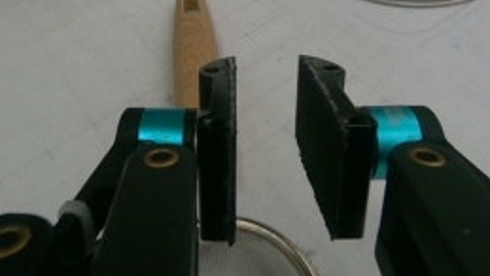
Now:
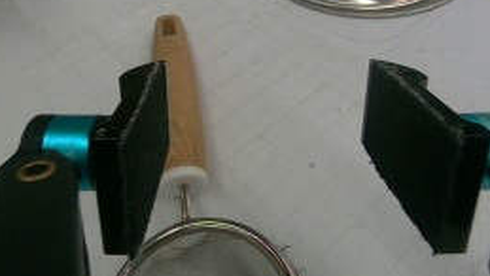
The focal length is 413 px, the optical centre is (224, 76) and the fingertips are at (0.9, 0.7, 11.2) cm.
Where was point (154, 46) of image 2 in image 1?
[175, 22]
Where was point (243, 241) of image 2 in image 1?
[265, 241]
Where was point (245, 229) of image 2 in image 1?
[267, 230]
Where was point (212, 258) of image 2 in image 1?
[235, 256]
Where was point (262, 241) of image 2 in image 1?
[285, 243]
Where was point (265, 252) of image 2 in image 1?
[289, 255]
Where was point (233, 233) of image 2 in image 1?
[254, 233]
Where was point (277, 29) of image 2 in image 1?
[304, 12]
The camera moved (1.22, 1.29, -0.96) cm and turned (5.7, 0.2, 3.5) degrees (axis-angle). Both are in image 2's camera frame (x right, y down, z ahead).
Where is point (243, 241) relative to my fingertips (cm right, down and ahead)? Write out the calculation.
In image 1: (265, 241)
Lens distortion: small
Corrected for the turn = (265, 241) rotated by (-5.7, -0.2, -3.5) degrees = (277, 288)
Parallax in y = 288 − 241 = 47 px
Pixels from centre = 288 − 76 = 212 px
Depth = (focal length × move down − pixels from centre × move ahead) / parallax = (413 × 1.29 − 212 × (-0.96)) / 47 = (532.77 − (-203.52)) / 47 = 736.29 / 47 = 15.7 cm
Right of the camera = (x − centre x) × depth / focal length = (243 − 224) × 15.7 / 413 = 0.7 cm
Down from the camera = (y − centre y) × depth / focal length = (241 − 76) × 15.7 / 413 = 6.3 cm
From the fingertips = (right, down, depth) − fingertips = (0.7, 6.3, 15.7) − (0.9, 0.7, 11.2) = (-0.2, 5.6, 4.5) cm
If I closed now, would that point be between the fingertips? no
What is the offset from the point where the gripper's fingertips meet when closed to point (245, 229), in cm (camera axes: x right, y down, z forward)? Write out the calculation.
In image 1: (267, 230)
Lens distortion: small
Corrected for the turn = (267, 230) rotated by (-5.7, -0.2, -3.5) degrees = (278, 276)
Parallax in y = 276 − 229 = 47 px
Pixels from centre = 276 − 76 = 200 px
Depth = (focal length × move down − pixels from centre × move ahead) / parallax = (413 × 1.29 − 200 × (-0.96)) / 47 = (532.77 − (-192)) / 47 = 724.77 / 47 = 15.4 cm
Right of the camera = (x − centre x) × depth / focal length = (245 − 224) × 15.4 / 413 = 0.8 cm
Down from the camera = (y − centre y) × depth / focal length = (229 − 76) × 15.4 / 413 = 5.7 cm
From the fingertips = (right, down, depth) − fingertips = (0.8, 5.7, 15.4) − (0.9, 0.7, 11.2) = (-0.1, 5.0, 4.2) cm
If I closed now, would that point be between the fingertips? no
